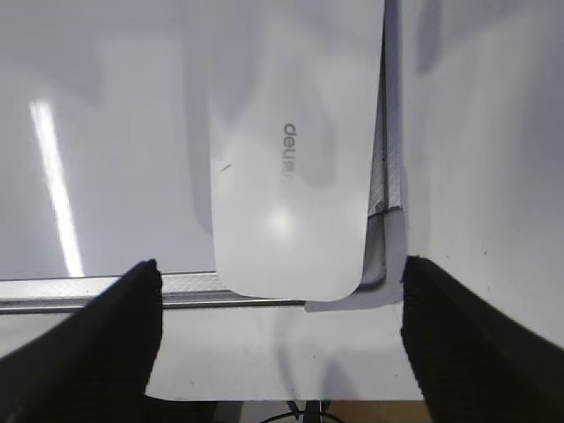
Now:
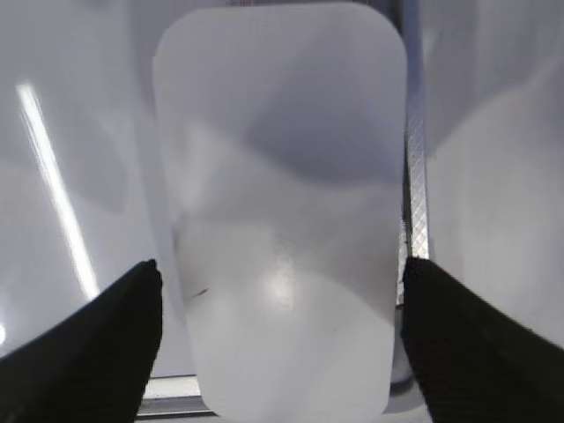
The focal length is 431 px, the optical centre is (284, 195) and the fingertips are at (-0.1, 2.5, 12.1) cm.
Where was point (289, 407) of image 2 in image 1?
[286, 278]
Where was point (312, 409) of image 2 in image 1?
[302, 281]
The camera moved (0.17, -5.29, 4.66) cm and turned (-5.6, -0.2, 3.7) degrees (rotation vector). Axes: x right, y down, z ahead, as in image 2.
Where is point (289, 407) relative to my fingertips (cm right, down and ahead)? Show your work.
In image 1: (286, 278)
Lens distortion: small
Without the rotation = (286, 278) rotated by (5.6, 0.2, -3.7) degrees = (291, 235)
Parallax in y = 235 - 407 = -172 px
Pixels from centre = 235 - 195 = 40 px
Depth = (focal length × move down - pixels from centre × move ahead) / parallax = (431 × (-5.29) - 40 × 4.66) / (-172) = (-2279.99 - 186.4) / (-172) = -2466.39 / (-172) = 14.3 cm
Right of the camera = (x - centre x) × depth / focal length = (289 - 284) × 14.3 / 431 = 0.2 cm
Down from the camera = (y - centre y) × depth / focal length = (407 - 195) × 14.3 / 431 = 7.0 cm
From the fingertips = (right, down, depth) - fingertips = (0.2, 7.0, 14.3) - (-0.1, 2.5, 12.1) = (0.3, 4.5, 2.2) cm
Is that point where the fingertips would close? no
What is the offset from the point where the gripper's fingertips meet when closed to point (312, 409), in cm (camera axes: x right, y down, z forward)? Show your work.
In image 1: (302, 281)
Lens distortion: small
Without the rotation = (302, 281) rotated by (5.6, 0.2, -3.7) degrees = (307, 237)
Parallax in y = 237 - 409 = -172 px
Pixels from centre = 237 - 195 = 42 px
Depth = (focal length × move down - pixels from centre × move ahead) / parallax = (431 × (-5.29) - 42 × 4.66) / (-172) = (-2279.99 - 195.72) / (-172) = -2475.71 / (-172) = 14.4 cm
Right of the camera = (x - centre x) × depth / focal length = (312 - 284) × 14.4 / 431 = 0.9 cm
Down from the camera = (y - centre y) × depth / focal length = (409 - 195) × 14.4 / 431 = 7.1 cm
From the fingertips = (right, down, depth) - fingertips = (0.9, 7.1, 14.4) - (-0.1, 2.5, 12.1) = (1.0, 4.6, 2.3) cm
Is that point where the fingertips would close? no
